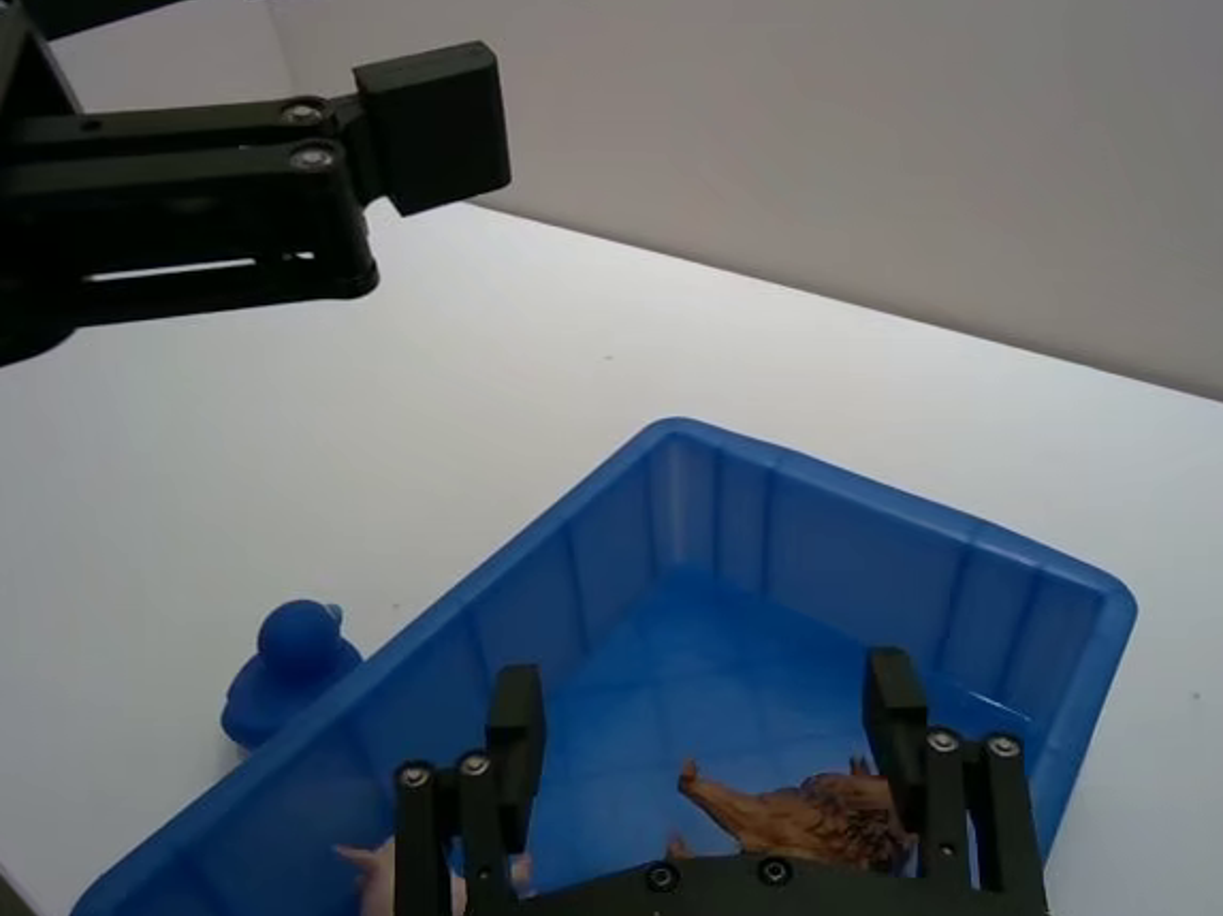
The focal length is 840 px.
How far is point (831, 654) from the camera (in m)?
0.32
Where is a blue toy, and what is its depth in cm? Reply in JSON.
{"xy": [302, 658], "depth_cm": 29.1}
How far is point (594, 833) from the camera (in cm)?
27.1
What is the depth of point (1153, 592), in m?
0.35
